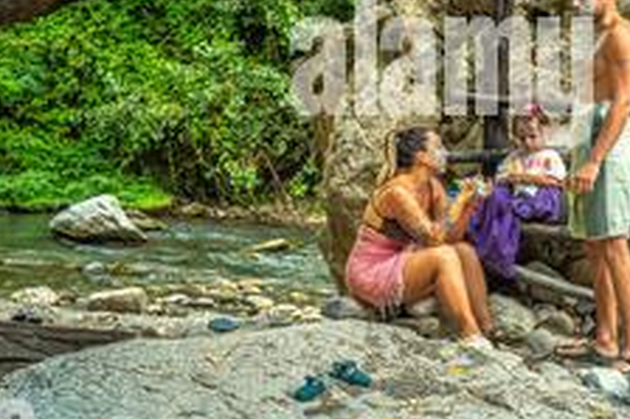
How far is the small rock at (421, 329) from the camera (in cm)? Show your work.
Edges: (394, 323), (439, 323)
Actual size ≈ 26.5 cm
Size in the image = 439 - 394 = 45 px
Focal length ≈ 1160 px
Depth = focal length × actual size / size in the image = 1160 × 26.5 / 45 = 683.1 cm
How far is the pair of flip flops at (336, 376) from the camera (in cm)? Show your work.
Edges: (291, 395), (370, 374)
Actual size ≈ 40.5 cm
Size in the image = √((370 - 291)² + (395 - 374)²) = 82 px
Depth = focal length × actual size / size in the image = 1160 × 40.5 / 82 = 572.9 cm
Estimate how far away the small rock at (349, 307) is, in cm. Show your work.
Edges: (320, 312), (372, 312)
Actual size ≈ 31.9 cm
Size in the image = 372 - 320 = 52 px
Depth = focal length × actual size / size in the image = 1160 × 31.9 / 52 = 711.6 cm
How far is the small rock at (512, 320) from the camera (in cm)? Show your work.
Edges: (490, 317), (536, 318)
Actual size ≈ 28.4 cm
Size in the image = √((536 - 490)² + (318 - 317)²) = 46 px
Depth = focal length × actual size / size in the image = 1160 × 28.4 / 46 = 716.2 cm
